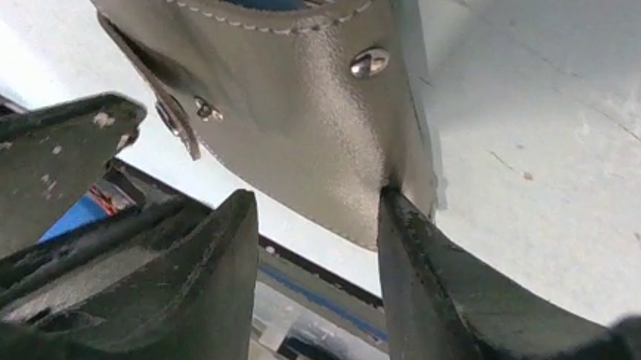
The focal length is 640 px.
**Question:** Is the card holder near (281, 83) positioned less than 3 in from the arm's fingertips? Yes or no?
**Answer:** Yes

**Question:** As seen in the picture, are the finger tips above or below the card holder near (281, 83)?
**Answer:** Below

